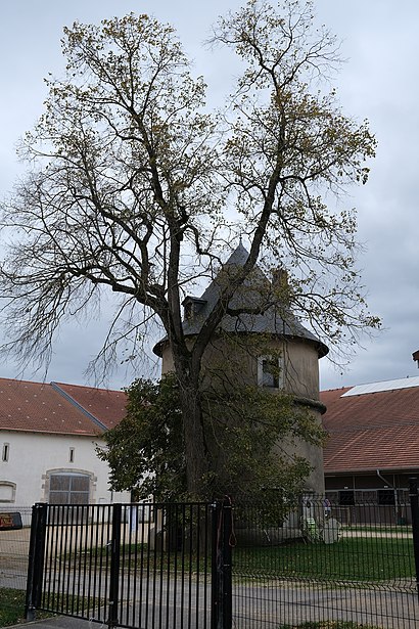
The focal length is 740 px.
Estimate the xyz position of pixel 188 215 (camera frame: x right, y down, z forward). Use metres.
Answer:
(-0.61, -2.88, 21.36)

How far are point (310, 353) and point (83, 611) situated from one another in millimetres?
18971

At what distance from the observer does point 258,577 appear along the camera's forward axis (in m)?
9.13

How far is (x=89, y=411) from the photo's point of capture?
46.1 m

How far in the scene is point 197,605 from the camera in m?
7.95

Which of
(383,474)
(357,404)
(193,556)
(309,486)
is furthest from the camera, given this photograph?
(357,404)

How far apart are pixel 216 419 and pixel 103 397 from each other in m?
27.9

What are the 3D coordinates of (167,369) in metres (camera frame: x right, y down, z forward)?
(-1.62, 2.11, 28.09)

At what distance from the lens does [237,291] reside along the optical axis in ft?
67.7

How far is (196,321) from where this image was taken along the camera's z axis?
26.6 metres

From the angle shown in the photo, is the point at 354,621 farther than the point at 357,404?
No

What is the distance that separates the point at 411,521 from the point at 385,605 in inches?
91.5

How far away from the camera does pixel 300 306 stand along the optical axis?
1992 cm

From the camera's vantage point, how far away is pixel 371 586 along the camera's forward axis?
8375 millimetres

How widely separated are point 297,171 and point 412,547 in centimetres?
1399

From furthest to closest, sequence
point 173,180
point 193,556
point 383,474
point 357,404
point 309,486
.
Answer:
point 357,404
point 383,474
point 309,486
point 173,180
point 193,556

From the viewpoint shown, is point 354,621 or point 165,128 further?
point 165,128

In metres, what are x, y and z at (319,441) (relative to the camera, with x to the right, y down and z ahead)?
(3.53, 4.07, 23.61)

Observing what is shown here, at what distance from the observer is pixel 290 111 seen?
20359 millimetres

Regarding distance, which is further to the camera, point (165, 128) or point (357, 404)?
point (357, 404)

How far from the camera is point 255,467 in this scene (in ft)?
69.9

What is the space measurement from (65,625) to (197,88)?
52.5ft

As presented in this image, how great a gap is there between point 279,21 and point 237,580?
1645 centimetres
